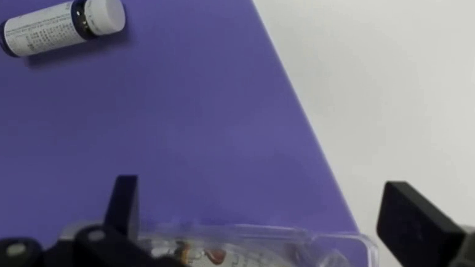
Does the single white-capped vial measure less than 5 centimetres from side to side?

yes

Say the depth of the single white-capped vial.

26 centimetres

